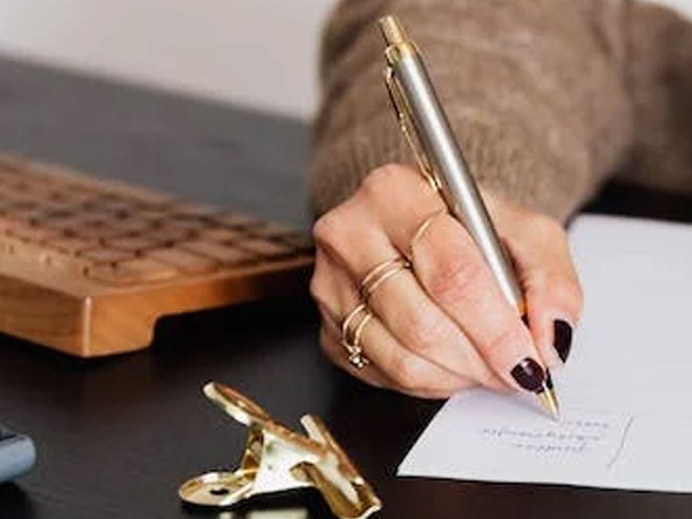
Q1. how far away is the gold binder clip at (282,463) from the camera in this shot
A1. 87.3 cm

Q2. Let me know whether the gold ring at (355,335) is farther from the camera than 60 cm. Reply YES or NO.
A2. YES

Q3. At what distance from the camera does the ballpoint pen appear?
A3. 94.5 cm

